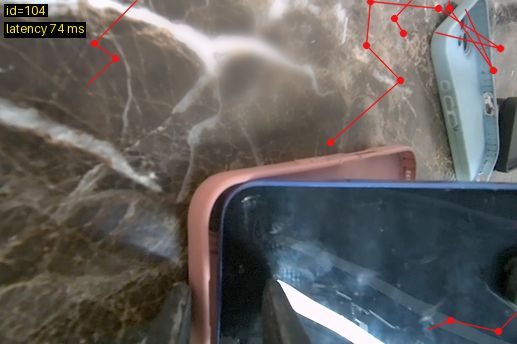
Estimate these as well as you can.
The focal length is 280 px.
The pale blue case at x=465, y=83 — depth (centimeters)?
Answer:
22.9 cm
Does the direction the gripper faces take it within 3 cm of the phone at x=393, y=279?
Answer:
no
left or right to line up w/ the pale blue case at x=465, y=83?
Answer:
right
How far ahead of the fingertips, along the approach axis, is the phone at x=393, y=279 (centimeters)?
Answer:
0.7 cm
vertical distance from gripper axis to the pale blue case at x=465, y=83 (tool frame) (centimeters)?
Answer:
up: 2.2 cm
